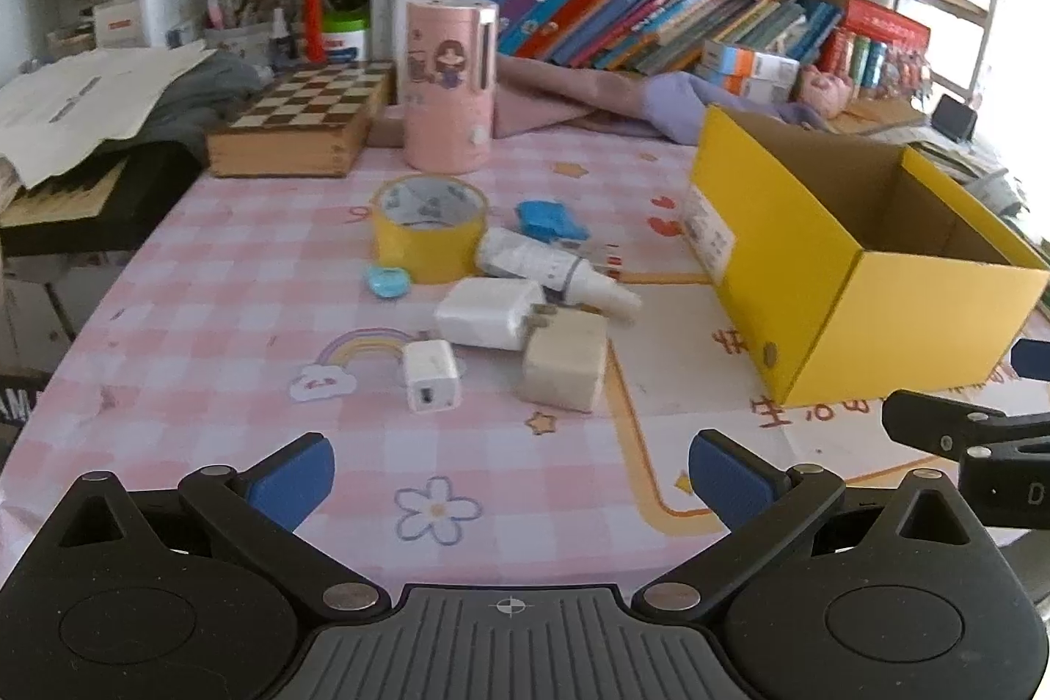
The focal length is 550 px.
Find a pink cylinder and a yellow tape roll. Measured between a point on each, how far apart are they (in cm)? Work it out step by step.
Pink cylinder: pixel (452, 34), depth ≈ 42.6 cm
Yellow tape roll: pixel (436, 209), depth ≈ 43.2 cm
Offset across the image ≈ 15.5 cm
Depth offset = 43.2 − 42.6 = 0.6 cm
Distance = √(offset across the image² + depth offset²) = √(15.5² + 0.6²) = 15.5 cm
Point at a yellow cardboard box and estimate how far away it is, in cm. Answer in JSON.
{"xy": [863, 276], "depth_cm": 24.2}
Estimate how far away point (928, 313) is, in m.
0.27
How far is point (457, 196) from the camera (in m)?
0.42
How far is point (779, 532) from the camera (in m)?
0.07
